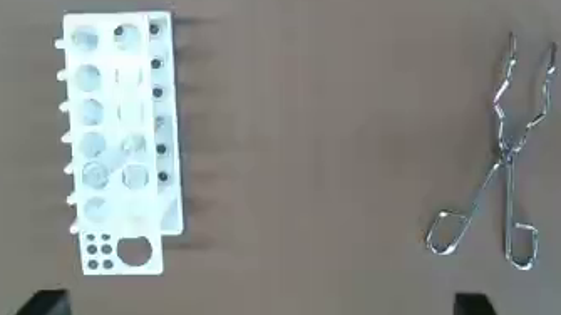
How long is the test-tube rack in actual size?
I'd say 0.219 m.

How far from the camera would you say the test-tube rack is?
Roughly 0.544 m from the viewpoint.

